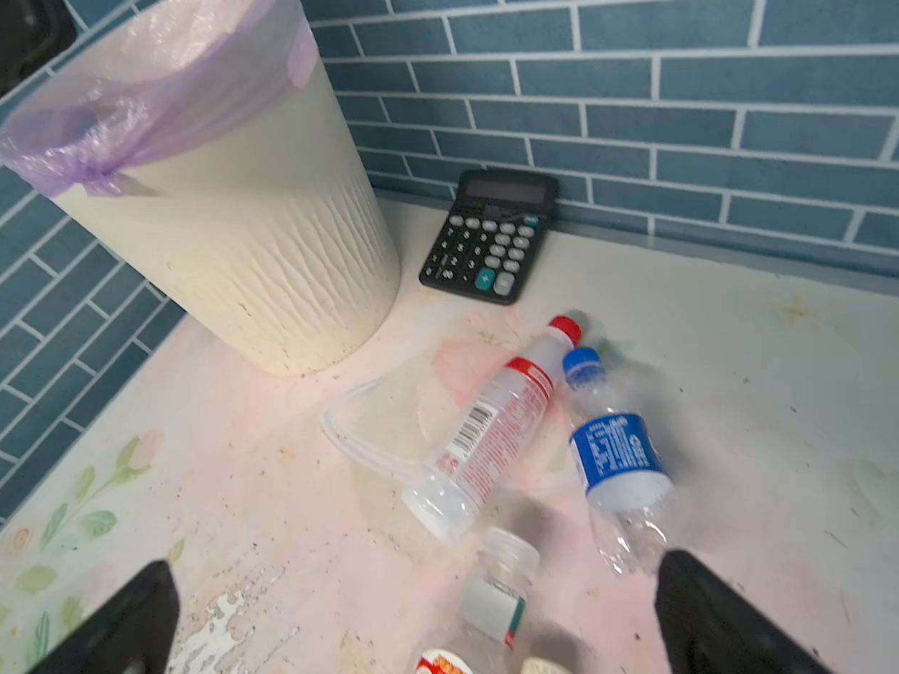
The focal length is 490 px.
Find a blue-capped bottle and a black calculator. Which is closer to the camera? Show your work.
Blue-capped bottle: pixel (626, 481), depth ≈ 31.4 cm
Black calculator: pixel (492, 233), depth ≈ 53.7 cm
Depths: 31.4 < 53.7
Answer: blue-capped bottle
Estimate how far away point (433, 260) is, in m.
0.555
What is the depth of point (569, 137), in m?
0.485
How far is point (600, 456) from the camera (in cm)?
33.1
